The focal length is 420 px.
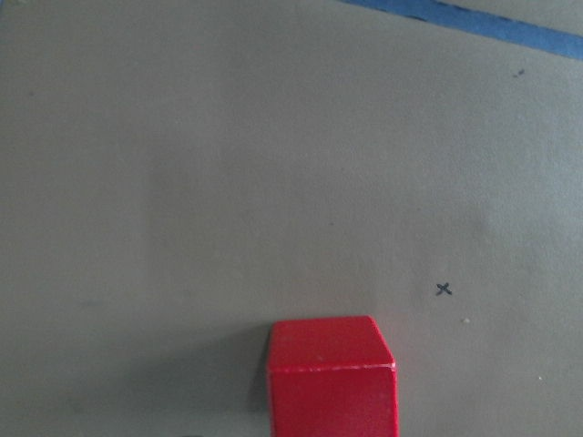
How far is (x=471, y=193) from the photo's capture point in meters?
0.200

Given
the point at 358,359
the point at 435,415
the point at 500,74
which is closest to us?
the point at 358,359

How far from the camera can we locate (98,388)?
0.698ft

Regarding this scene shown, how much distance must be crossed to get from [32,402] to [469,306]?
8.88 inches

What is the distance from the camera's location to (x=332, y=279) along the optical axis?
206mm

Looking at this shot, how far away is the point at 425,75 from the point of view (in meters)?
0.193

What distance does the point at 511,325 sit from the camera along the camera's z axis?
0.208 meters

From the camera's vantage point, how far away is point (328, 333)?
188mm

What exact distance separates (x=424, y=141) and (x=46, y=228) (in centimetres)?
18.5

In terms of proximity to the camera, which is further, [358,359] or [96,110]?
[96,110]

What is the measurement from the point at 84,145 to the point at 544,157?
0.709 feet

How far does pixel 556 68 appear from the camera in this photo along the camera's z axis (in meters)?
0.193

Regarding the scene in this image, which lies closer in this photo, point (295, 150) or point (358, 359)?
point (358, 359)

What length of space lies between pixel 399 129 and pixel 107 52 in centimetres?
13.9

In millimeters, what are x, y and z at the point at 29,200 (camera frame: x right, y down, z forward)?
(-126, -8, 201)

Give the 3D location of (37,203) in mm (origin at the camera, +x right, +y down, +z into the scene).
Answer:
(-122, -7, 201)

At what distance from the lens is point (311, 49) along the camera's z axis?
19.2 centimetres

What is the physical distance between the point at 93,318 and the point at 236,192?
0.095 meters

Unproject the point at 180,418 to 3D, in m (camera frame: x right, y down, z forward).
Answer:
(-0.057, 0.103, 0.215)

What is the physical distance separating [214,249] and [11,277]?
10.1 centimetres

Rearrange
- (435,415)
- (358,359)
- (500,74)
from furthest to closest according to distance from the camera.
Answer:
(435,415) > (500,74) > (358,359)

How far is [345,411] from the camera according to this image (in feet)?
0.526

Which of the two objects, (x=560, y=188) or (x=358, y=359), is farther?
(x=560, y=188)
